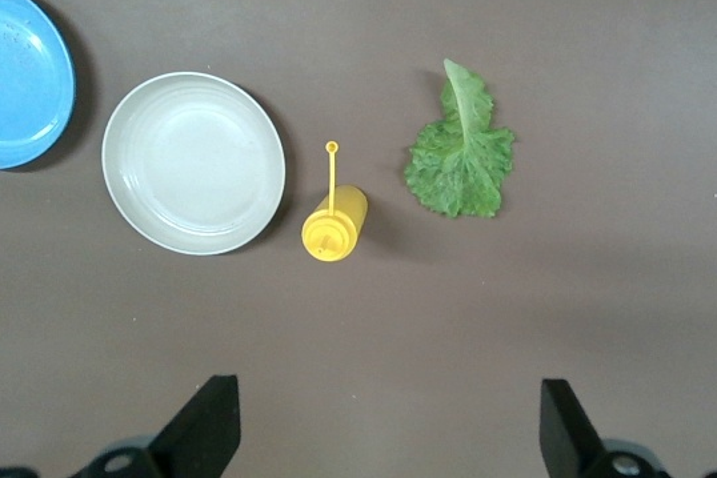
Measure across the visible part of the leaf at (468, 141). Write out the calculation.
Physical size ≈ 13.9 cm
Opposite edges: (441, 212), (488, 93)
Apparent size = √((488 − 441)² + (212 − 93)²) = 128 px
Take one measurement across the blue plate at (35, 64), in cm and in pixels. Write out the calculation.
Physical size ≈ 15.7 cm
Opposite edges: (36, 5), (36, 156)
Apparent size = 156 − 5 = 151 px
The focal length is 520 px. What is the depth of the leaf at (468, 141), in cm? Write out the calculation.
Distance from the camera = focal length × physical size ÷ apparent size = 520 × 13.9 ÷ 128 = 56.5 cm
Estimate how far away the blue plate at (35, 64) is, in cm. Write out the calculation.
Distance from the camera = focal length × physical size ÷ apparent size = 520 × 15.7 ÷ 151 = 54.1 cm
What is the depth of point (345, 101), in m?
0.566
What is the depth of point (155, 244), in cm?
59.5
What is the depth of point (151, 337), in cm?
61.7
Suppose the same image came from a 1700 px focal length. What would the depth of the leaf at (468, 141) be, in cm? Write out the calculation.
Distance from the camera = focal length × physical size ÷ apparent size = 1700 × 13.9 ÷ 128 = 184.6 cm
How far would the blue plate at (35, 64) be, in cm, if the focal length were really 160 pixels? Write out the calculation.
Distance from the camera = focal length × physical size ÷ apparent size = 160 × 15.7 ÷ 151 = 16.6 cm
